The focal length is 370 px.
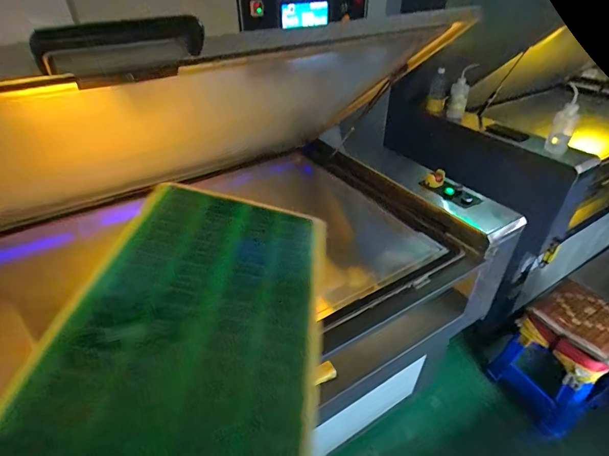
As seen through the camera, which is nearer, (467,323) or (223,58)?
(223,58)

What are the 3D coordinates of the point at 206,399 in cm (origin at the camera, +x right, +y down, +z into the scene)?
(-12.0, 21.0, 45.1)

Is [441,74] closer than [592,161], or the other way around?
[592,161]

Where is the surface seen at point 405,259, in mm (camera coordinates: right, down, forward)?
(347, 108, 1269)

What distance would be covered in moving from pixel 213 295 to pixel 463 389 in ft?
5.41

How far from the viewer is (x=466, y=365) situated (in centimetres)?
186.3

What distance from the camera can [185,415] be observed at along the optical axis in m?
0.44

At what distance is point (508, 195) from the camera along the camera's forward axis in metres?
1.56

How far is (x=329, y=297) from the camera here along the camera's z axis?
110.2cm

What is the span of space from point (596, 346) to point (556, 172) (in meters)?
0.65

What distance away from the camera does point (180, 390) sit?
453 mm

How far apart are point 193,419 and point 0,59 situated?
22.94 inches

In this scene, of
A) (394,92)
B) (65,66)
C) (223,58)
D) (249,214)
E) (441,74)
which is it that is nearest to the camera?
(65,66)

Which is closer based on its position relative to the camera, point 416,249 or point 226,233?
point 226,233

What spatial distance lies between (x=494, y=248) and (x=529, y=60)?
1003 millimetres

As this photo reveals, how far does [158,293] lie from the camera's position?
57.3 centimetres

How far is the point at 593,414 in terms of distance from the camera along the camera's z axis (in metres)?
1.86

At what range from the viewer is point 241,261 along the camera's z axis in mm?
646

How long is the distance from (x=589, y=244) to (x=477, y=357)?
0.96 m

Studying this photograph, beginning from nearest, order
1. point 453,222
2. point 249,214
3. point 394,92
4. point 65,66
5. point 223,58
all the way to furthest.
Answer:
point 65,66, point 223,58, point 249,214, point 453,222, point 394,92

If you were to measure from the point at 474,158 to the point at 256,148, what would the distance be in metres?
1.25

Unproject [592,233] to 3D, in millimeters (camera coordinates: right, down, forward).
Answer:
(1585, 30, 2030)

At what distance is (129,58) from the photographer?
49.3 cm
